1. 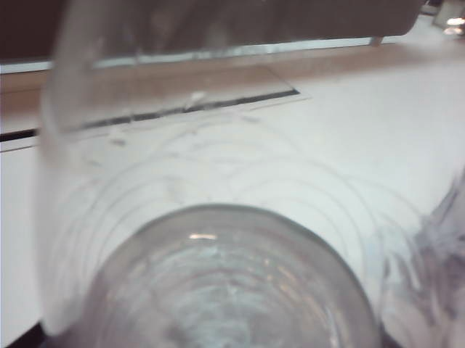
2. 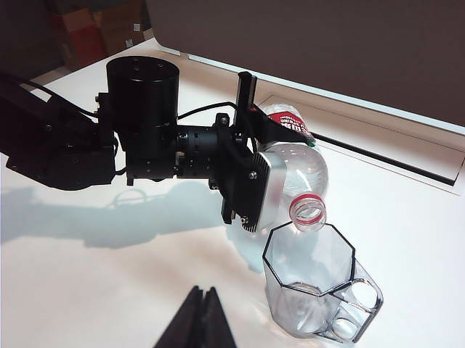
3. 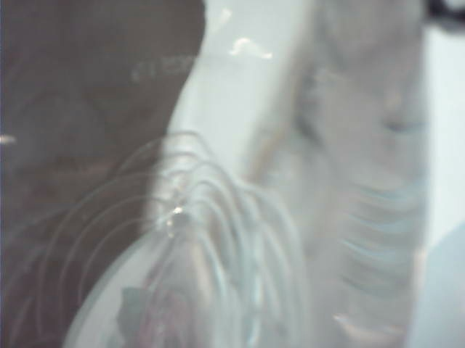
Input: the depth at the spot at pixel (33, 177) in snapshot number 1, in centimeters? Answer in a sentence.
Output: The spot at pixel (33, 177) in snapshot number 1 is at a depth of 28 centimetres.
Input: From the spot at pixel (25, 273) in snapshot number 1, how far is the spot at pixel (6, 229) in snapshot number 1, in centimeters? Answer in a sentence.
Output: A straight line from the spot at pixel (25, 273) in snapshot number 1 to the spot at pixel (6, 229) in snapshot number 1 would be 4 centimetres long.
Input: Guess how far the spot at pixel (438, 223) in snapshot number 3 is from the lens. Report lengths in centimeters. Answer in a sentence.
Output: The photo places the spot at pixel (438, 223) in snapshot number 3 at a depth of 15 centimetres.
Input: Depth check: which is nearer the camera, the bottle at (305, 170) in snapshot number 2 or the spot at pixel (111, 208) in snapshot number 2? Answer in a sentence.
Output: The bottle at (305, 170) in snapshot number 2 and the spot at pixel (111, 208) in snapshot number 2 differ in depth, and the closer of them is the bottle at (305, 170) in snapshot number 2.
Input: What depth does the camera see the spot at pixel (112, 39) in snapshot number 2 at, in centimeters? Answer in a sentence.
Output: The photo places the spot at pixel (112, 39) in snapshot number 2 at a depth of 258 centimetres.
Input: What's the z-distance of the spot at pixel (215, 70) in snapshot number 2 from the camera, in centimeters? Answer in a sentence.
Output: The spot at pixel (215, 70) in snapshot number 2 is at a depth of 84 centimetres.
